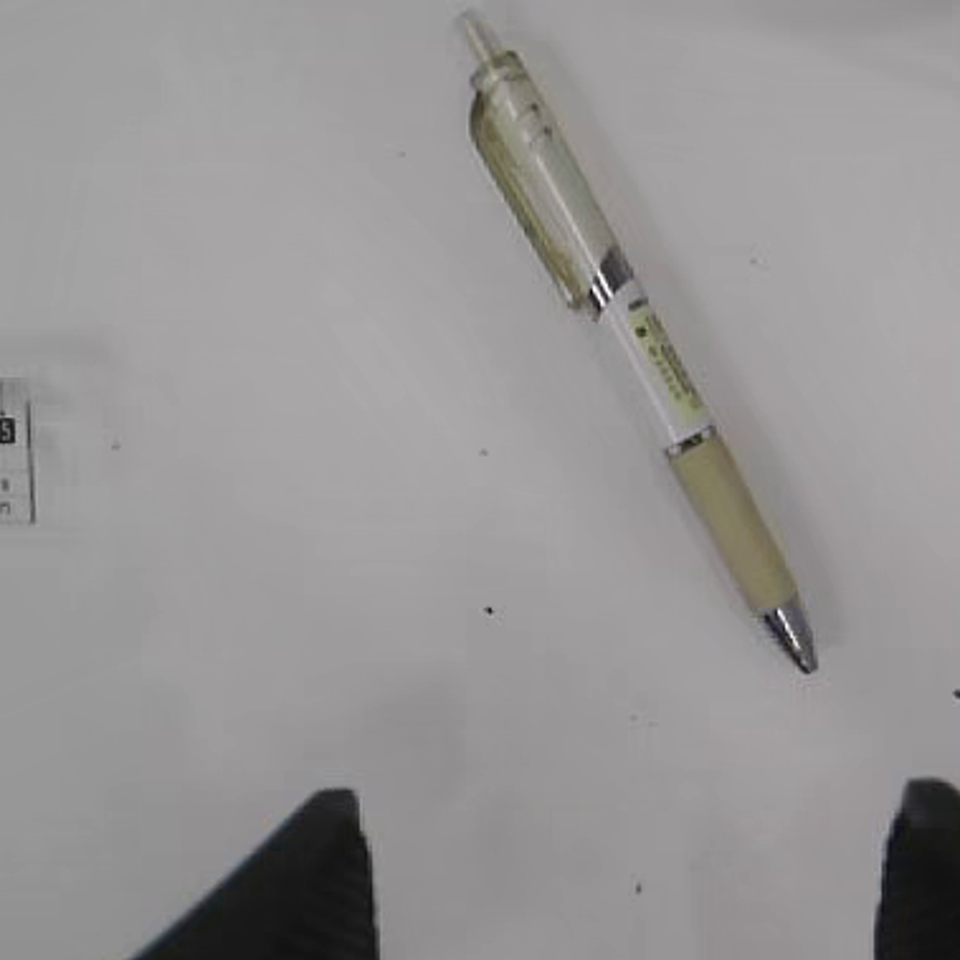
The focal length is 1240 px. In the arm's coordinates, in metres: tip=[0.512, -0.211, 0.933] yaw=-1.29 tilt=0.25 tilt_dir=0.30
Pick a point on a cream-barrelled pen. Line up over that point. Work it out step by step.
Cream-barrelled pen: at (523, 150)
Where the gripper would land: (612, 563)
Gap right in the image ≈ -0.017 m
Gap up in the image ≈ 0.083 m
Image right, in the arm's axes = (cos(yaw), sin(yaw)) = (cos(-1.29), sin(-1.29)) = (0.277, -0.961)
Image up, in the arm's axes = (-sin(yaw), cos(yaw)) = (0.961, 0.277)
Move = gap right × image right + gap up × image up = -0.017 × (0.277, -0.961) + 0.083 × (0.961, 0.277) = (0.075, 0.039) m
New position = tip + move = (0.512, -0.211) + (0.075, 0.039) = (0.587, -0.172) m
Length of the move = √(0.075² + 0.039²) = 0.085 m
Lined up to begin with (within 0.02 m)? 0.085 ≥ 0.02, so no
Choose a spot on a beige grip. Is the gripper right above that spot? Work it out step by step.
Beige grip: at (710, 474)
Where the gripper would land: (612, 563)
Gap right in the image ≈ 0.020 m
Gap up in the image ≈ 0.020 m
Image right, in the arm's axes = (cos(yaw), sin(yaw)) = (cos(-1.29), sin(-1.29)) = (0.277, -0.961)
Image up, in the arm's axes = (-sin(yaw), cos(yaw)) = (0.961, 0.277)
Move = gap right × image right + gap up × image up = 0.020 × (0.277, -0.961) + 0.020 × (0.961, 0.277) = (0.025, -0.014) m
New position = tip + move = (0.512, -0.211) + (0.025, -0.014) = (0.537, -0.225) m
Length of the move = √(0.025² + (-0.014)²) = 0.029 m
Lined up (within 0.02 m)? 0.029 ≥ 0.02, so no
